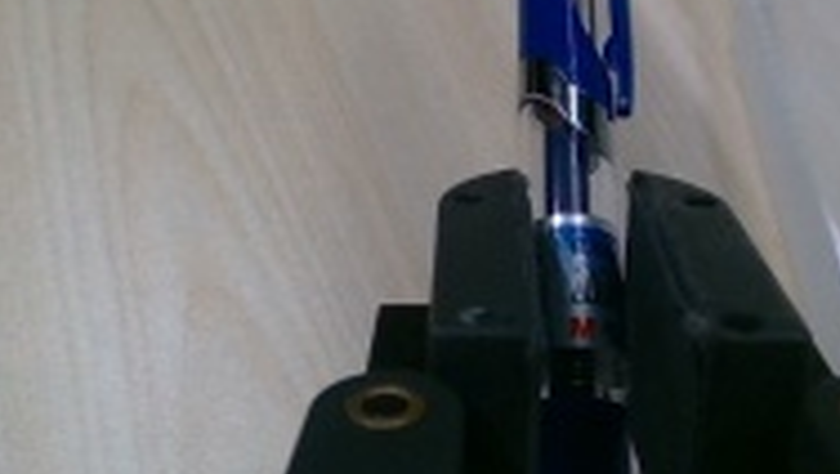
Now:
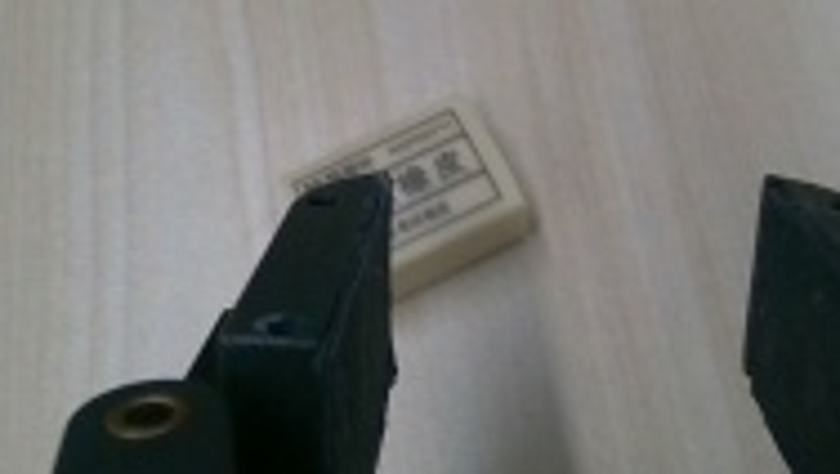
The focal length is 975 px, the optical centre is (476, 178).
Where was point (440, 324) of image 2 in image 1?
out of view
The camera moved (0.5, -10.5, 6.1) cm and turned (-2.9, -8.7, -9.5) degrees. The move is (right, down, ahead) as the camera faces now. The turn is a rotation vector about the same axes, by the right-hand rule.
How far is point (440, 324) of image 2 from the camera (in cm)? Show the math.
In image 1: out of view, so can't triangulate
Depth ≈ 15.1 cm
